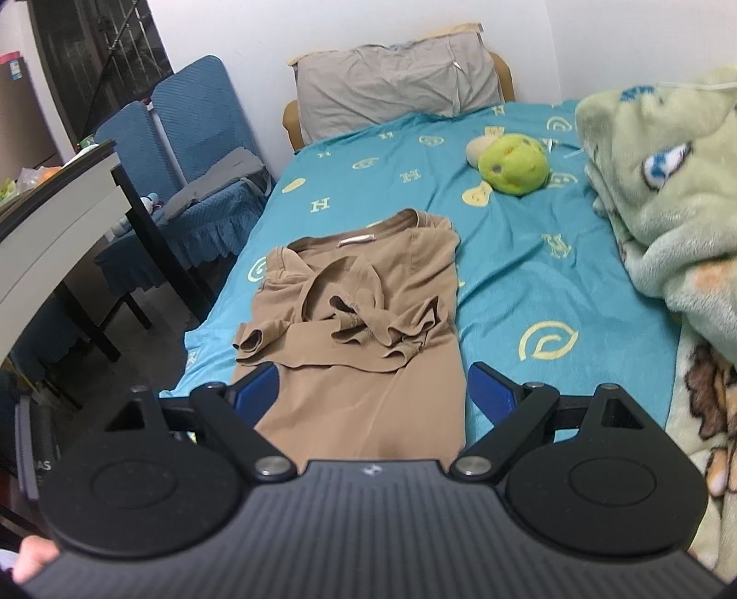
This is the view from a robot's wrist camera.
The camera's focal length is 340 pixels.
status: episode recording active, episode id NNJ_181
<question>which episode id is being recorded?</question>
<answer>The episode id being recorded is NNJ_181.</answer>
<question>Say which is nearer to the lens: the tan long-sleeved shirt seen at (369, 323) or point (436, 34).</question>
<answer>tan long-sleeved shirt seen at (369, 323)</answer>
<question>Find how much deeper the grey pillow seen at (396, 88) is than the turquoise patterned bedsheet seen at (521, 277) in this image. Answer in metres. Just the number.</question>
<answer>0.556</answer>
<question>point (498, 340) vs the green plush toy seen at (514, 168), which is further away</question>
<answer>green plush toy seen at (514, 168)</answer>
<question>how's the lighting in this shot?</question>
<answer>The scene is evenly and brightly lit, with no harsh shadows over the bed.</answer>
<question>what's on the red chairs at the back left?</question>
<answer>the chairs are blue, with grey cloth on one</answer>
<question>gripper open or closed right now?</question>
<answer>open</answer>
